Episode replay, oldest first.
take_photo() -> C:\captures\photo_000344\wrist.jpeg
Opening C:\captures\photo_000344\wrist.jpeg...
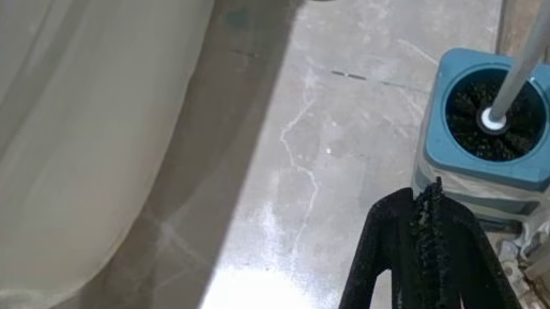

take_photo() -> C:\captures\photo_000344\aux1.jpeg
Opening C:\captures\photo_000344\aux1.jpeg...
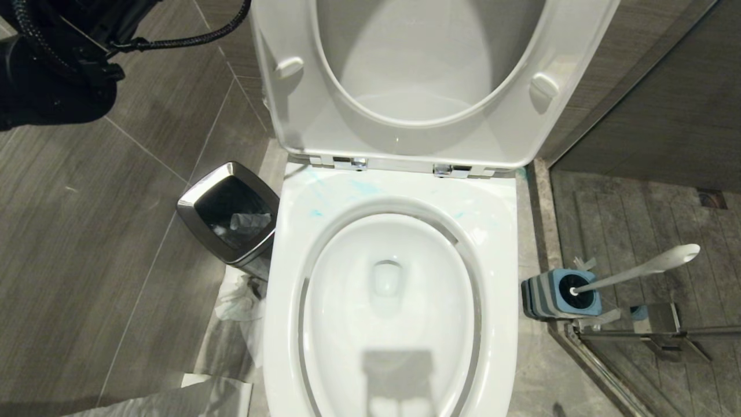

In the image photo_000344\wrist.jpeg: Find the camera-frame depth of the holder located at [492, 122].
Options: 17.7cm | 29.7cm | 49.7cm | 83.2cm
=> 49.7cm
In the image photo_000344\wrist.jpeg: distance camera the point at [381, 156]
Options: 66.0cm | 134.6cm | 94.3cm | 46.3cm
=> 66.0cm
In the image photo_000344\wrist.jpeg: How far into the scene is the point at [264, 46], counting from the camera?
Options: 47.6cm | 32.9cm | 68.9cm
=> 68.9cm
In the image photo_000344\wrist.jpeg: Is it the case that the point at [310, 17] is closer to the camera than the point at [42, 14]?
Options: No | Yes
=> No
